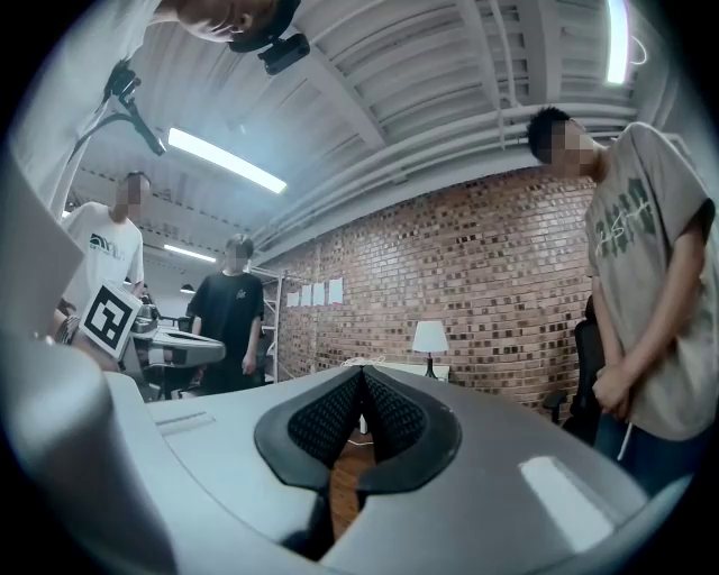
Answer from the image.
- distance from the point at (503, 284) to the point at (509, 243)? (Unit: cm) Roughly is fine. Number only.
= 34
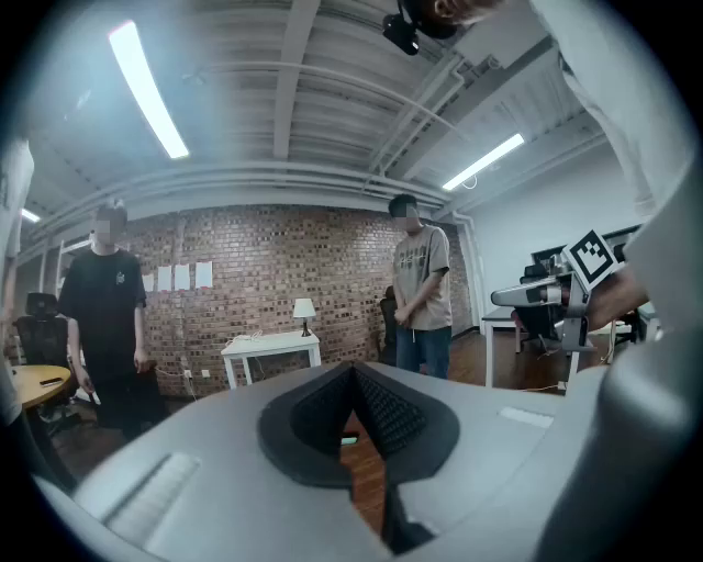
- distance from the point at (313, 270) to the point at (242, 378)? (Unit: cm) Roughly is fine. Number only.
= 154
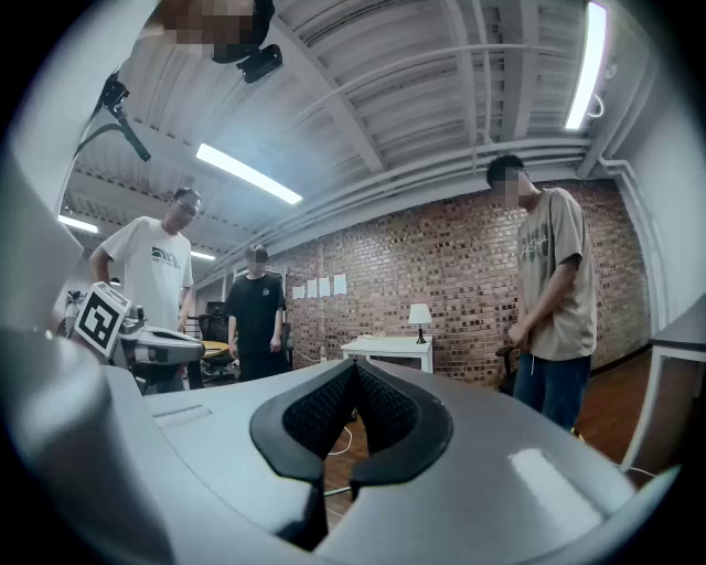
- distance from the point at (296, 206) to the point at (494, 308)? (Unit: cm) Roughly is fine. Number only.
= 334
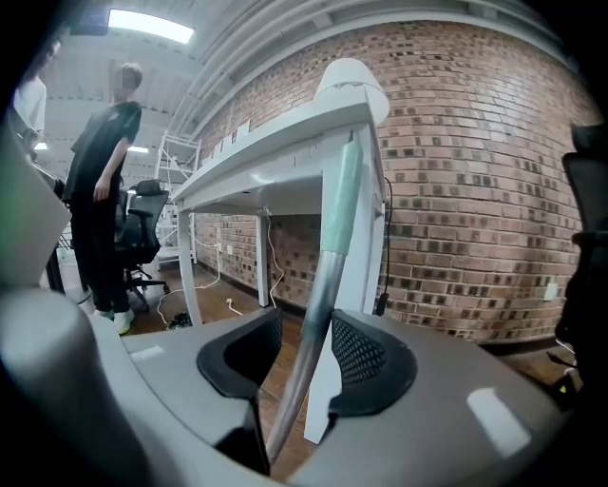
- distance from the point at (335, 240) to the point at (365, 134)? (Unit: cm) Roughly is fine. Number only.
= 11
